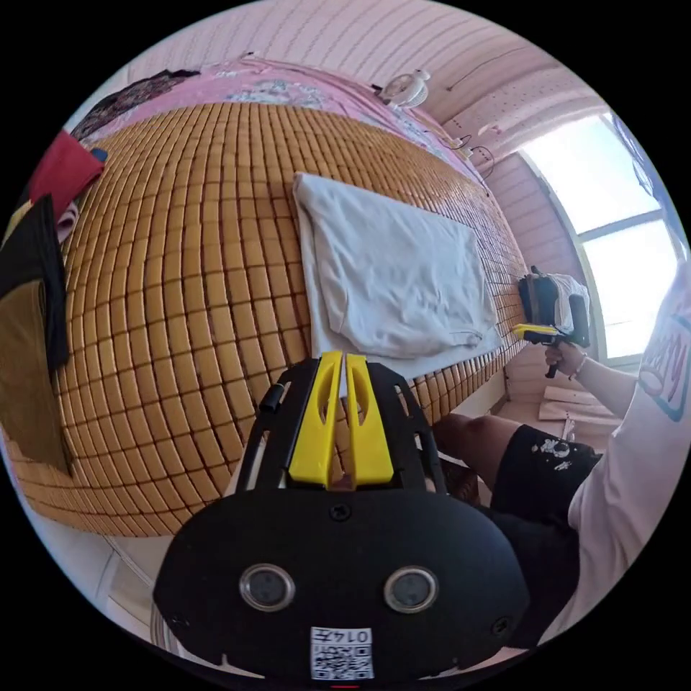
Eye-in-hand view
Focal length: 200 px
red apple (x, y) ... red apple not visible
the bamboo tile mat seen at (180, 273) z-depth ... 0.166m
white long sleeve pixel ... (393, 277)
